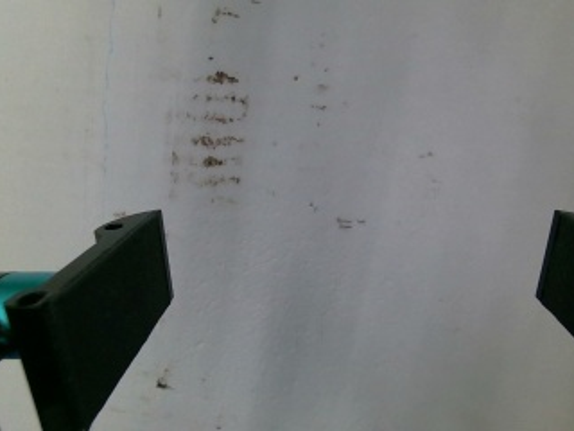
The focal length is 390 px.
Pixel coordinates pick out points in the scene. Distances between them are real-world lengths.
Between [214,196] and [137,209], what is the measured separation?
4.4 centimetres

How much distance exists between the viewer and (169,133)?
21.9cm

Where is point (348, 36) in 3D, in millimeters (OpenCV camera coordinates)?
(33, -96, 206)

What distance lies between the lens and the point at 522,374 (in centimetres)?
21.7

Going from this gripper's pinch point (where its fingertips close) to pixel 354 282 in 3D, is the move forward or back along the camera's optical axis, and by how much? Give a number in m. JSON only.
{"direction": "forward", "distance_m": 0.108}

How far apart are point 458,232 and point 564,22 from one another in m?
0.126

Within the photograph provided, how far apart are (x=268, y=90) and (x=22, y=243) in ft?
0.541

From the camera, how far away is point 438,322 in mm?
218

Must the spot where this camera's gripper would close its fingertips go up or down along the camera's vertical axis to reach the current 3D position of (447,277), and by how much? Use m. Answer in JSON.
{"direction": "down", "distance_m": 0.029}

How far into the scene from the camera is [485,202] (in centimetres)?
20.9

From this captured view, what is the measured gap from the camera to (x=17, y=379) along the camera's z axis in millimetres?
242

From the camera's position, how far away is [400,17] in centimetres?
20.2

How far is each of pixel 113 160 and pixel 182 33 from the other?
3.11 inches

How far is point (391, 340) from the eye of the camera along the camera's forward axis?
0.221 meters

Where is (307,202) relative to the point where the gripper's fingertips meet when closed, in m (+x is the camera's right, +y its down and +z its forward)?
(-0.008, -0.014, 0.106)

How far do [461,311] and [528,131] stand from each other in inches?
4.22

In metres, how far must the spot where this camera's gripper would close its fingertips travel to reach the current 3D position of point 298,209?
0.108

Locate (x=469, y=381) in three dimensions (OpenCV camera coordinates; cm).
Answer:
(10.7, 9.8, 22.0)

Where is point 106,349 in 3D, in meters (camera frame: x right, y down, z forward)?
(-0.032, 0.024, 0.071)

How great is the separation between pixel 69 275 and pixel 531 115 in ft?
0.746

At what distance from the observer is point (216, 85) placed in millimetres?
214

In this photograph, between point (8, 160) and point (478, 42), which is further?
point (8, 160)

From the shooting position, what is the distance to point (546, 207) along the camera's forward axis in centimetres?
20.6

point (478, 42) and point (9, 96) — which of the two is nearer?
point (478, 42)

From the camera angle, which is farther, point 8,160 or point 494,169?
point 8,160
